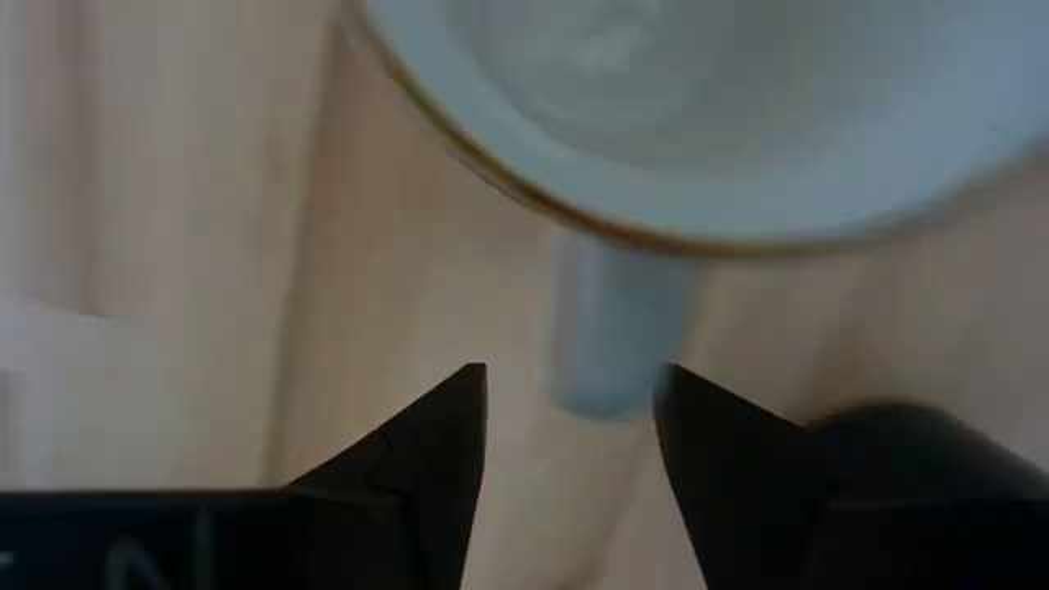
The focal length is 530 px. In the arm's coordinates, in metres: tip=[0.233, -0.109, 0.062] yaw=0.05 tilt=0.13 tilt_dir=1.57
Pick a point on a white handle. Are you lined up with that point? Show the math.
White handle: pixel (620, 328)
Spot straight below the gripper: (556, 306)
Error right in the image ≈ 0.024 m
Error up in the image ≈ -0.008 m
Image right, in the arm's axes = (cos(yaw), sin(yaw)) = (cos(0.05), sin(0.05)) = (0.999, 0.050)
Image up, in the arm's axes = (-sin(yaw), cos(yaw)) = (-0.050, 0.999)
Move = error right × image right + error up × image up = 0.024 × (0.999, 0.050) + (-0.008) × (-0.050, 0.999) = (0.024, -0.007) m
New position = tip + move = (0.233, -0.109) + (0.024, -0.007) = (0.257, -0.116) m
Length of the move = √(0.024² + (-0.007)²) = 0.025 m
Lined up (within 0.02 m)? 0.025 ≥ 0.02, so no
